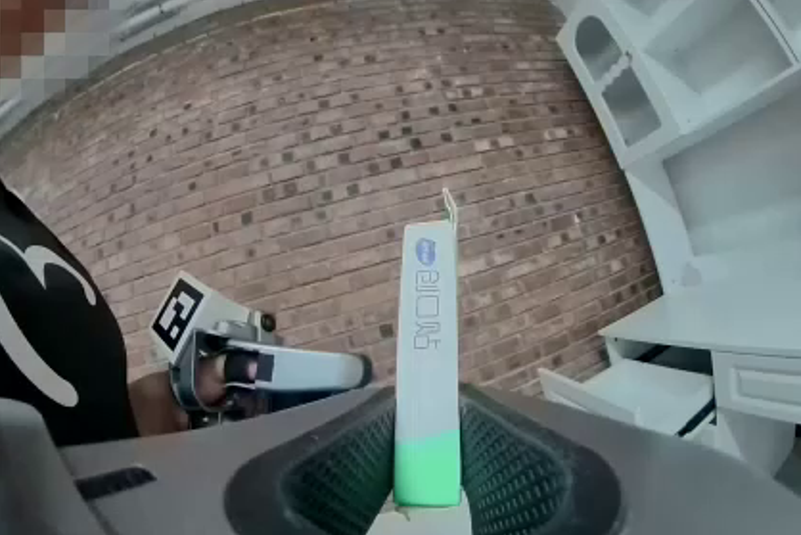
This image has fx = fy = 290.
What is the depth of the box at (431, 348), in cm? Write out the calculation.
Actual span ≈ 2.3 cm
Opposite edges: (397, 348), (457, 348)
Span in the image = 457 - 397 = 60 px
Distance from the camera = focal length × actual span / span in the image = 290 × 2.3 / 60 = 11.1 cm
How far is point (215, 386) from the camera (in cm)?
18.3
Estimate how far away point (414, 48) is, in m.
1.074
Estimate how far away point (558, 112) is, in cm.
113.2
